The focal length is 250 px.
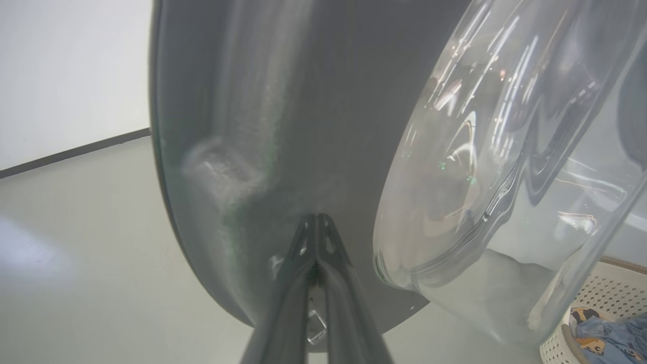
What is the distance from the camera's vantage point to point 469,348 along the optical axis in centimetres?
45.9

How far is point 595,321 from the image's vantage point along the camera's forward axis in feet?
1.43

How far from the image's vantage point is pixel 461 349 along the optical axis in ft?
1.51
